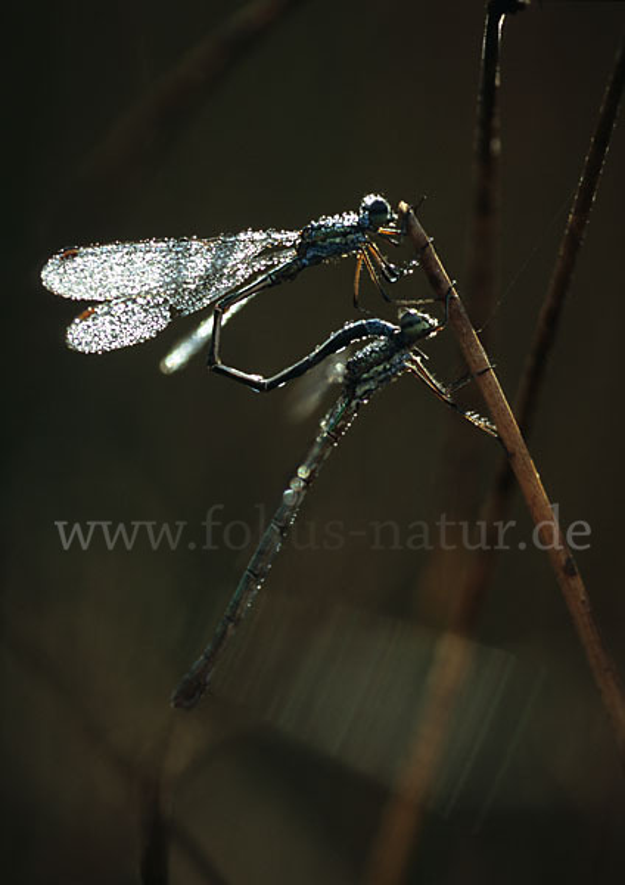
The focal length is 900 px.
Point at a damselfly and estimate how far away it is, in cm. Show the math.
Location: (332, 429)
Opposite edges: (173, 704), (411, 311)
Size in the image = √((411 − 173)² + (704 − 311)²) = 459 px
Actual size ≈ 3.7 cm
Depth = focal length × actual size / size in the image = 900 × 3.7 / 459 = 7.3 cm
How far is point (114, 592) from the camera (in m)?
0.09
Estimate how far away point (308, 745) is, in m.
0.09
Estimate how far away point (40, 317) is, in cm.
8.9
